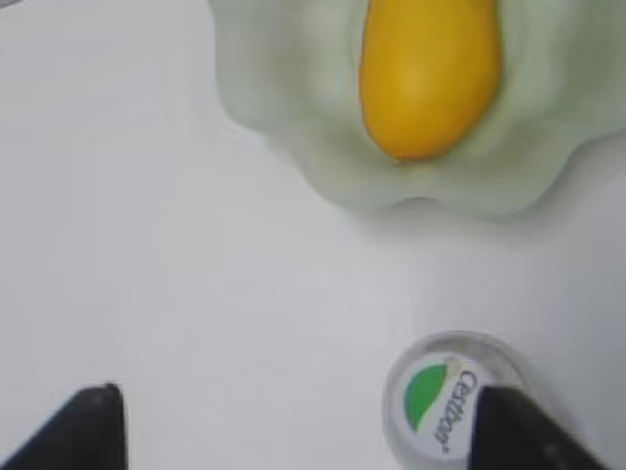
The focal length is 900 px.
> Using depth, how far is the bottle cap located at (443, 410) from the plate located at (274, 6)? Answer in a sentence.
A straight line from the bottle cap located at (443, 410) to the plate located at (274, 6) would be 26.2 cm long.
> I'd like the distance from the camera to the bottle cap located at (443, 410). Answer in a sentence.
Seen from the camera, the bottle cap located at (443, 410) lies at a depth of 26.7 cm.
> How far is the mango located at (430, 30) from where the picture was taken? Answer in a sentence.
Along the camera's viewing axis, the mango located at (430, 30) is 41.6 cm out.
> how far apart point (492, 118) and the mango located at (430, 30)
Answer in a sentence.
The actual distance between point (492, 118) and the mango located at (430, 30) is close to 5.7 cm.
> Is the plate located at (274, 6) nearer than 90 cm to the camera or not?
Yes.
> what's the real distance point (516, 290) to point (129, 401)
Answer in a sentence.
Going straight from point (516, 290) to point (129, 401) covers 20.2 cm.
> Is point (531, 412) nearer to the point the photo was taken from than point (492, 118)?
Yes.
